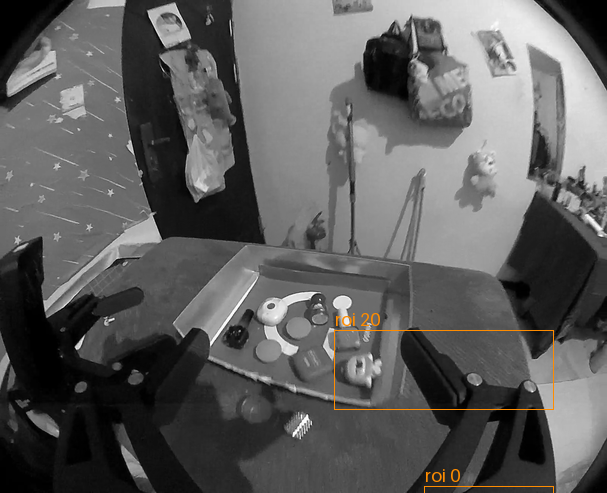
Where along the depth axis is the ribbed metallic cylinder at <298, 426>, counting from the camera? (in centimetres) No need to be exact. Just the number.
22
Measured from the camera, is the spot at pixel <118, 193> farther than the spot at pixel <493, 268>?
Nope
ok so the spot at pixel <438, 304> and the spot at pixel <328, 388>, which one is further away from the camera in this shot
spot at pixel <438, 304>
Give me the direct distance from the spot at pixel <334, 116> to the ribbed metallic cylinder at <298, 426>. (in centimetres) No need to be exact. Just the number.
132
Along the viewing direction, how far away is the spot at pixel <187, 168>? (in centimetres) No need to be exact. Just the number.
91
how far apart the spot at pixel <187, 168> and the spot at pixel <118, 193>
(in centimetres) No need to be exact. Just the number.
39
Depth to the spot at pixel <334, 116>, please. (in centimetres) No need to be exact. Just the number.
108
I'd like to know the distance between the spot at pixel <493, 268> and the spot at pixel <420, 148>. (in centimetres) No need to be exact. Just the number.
95
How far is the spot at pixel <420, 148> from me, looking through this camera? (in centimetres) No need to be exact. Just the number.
102
